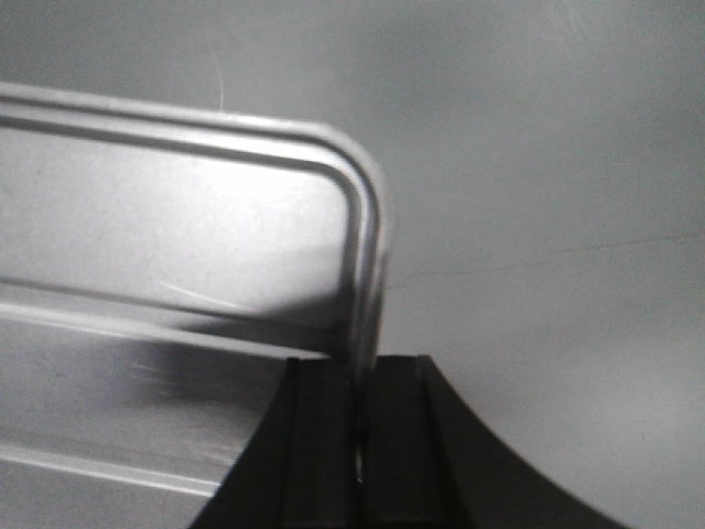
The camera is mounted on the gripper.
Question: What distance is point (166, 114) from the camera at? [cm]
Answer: Around 12.6 cm.

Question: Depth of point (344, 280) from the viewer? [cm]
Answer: Around 13.0 cm.

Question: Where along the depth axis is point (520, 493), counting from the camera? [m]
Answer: Around 0.071 m.

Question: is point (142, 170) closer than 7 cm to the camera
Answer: No.

